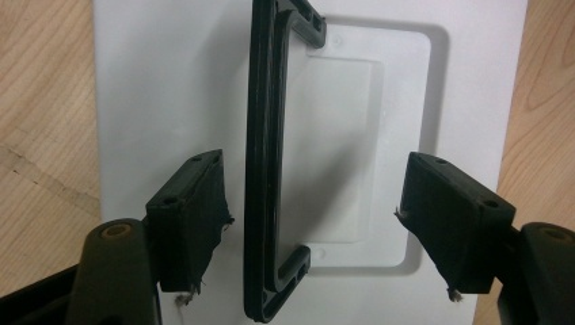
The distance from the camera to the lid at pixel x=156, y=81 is 4.8 inches.
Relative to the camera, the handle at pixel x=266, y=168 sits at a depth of 3.3 inches.
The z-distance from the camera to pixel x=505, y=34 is 4.9 inches.
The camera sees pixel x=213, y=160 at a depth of 3.7 inches.
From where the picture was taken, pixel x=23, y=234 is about 5.8 inches away.
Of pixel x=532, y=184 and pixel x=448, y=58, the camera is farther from pixel x=532, y=184.
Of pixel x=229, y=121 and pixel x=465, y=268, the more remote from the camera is pixel x=229, y=121.
